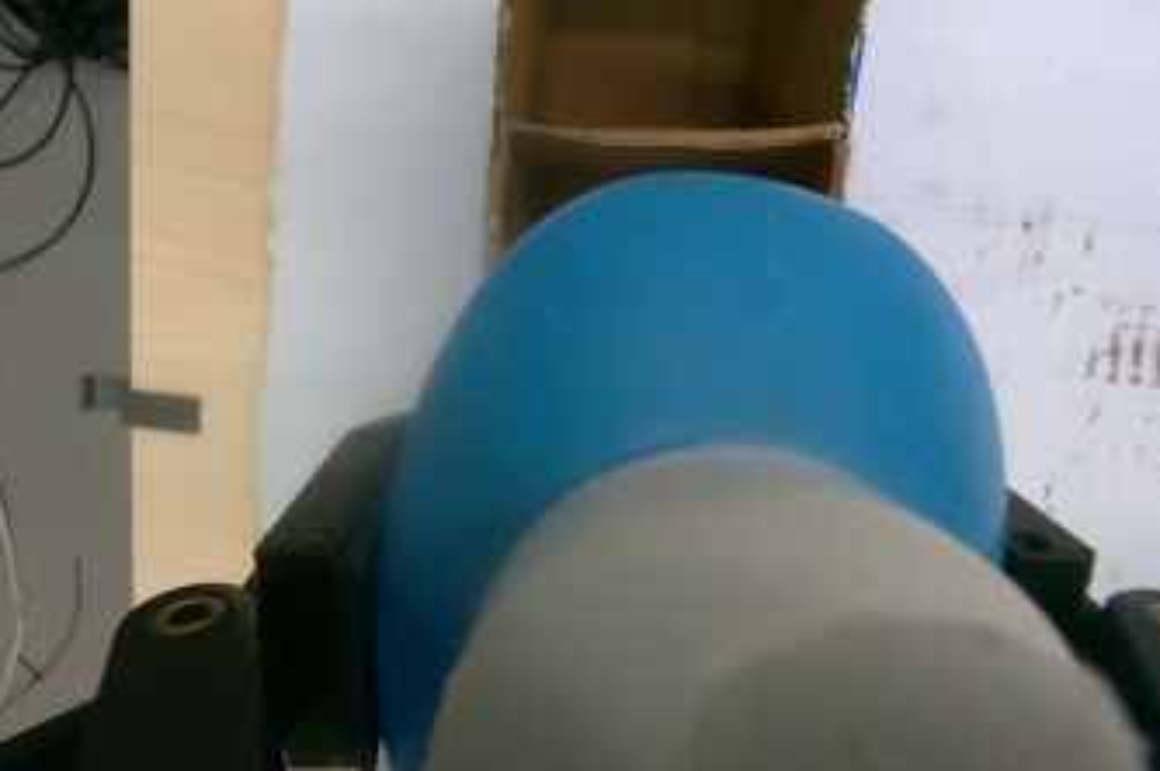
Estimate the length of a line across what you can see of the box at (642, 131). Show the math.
Physical span ≈ 9.6 cm
Opposite edges: (494, 131), (845, 131)
Span in pixels = 845 - 494 = 351 px
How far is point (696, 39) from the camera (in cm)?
35.3
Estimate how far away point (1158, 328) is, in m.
0.372
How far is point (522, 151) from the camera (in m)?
0.227
